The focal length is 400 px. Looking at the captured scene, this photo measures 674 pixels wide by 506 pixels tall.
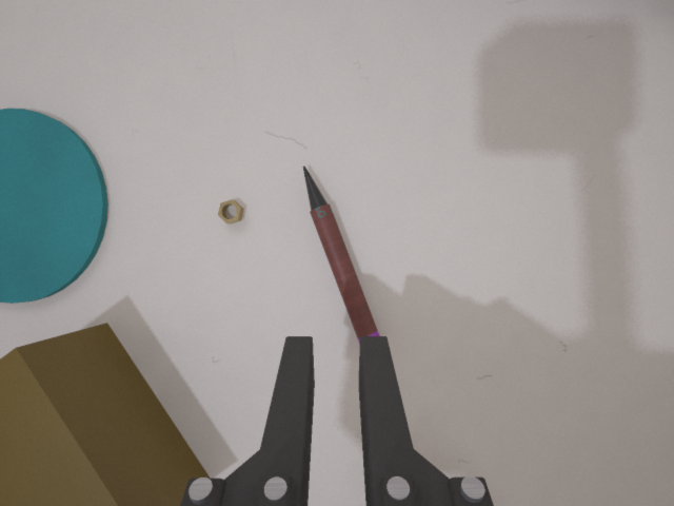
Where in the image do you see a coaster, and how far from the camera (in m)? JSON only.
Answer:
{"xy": [46, 206], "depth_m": 0.189}

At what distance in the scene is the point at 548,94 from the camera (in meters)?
0.172

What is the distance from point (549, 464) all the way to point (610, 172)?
12.8 cm

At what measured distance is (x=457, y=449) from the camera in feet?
0.579

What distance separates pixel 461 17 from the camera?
17.5cm

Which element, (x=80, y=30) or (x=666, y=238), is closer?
(x=666, y=238)

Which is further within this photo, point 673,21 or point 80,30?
point 80,30

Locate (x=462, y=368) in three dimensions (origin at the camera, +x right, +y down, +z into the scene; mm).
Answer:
(55, 51, 176)

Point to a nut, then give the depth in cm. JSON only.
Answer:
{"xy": [225, 207], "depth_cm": 18.3}

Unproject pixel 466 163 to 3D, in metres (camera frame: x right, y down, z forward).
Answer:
(0.057, -0.039, 0.176)

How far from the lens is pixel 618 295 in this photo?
0.559 ft

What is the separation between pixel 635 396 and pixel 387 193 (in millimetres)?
136

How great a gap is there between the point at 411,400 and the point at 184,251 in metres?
0.124

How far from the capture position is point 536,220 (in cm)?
17.3

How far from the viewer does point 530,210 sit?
173mm

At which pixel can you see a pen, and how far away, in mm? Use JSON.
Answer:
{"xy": [339, 261], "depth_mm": 171}

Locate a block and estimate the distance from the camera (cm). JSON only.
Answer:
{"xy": [86, 428], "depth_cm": 14.6}

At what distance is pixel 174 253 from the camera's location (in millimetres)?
187

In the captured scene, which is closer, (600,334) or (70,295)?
(600,334)

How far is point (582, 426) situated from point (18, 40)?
1.033 ft

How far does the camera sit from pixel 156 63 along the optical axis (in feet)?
0.616
